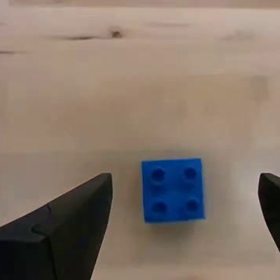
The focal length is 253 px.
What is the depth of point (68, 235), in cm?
6.7
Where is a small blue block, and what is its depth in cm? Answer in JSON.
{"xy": [172, 190], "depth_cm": 12.6}
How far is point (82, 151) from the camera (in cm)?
14.8
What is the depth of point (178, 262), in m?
0.147
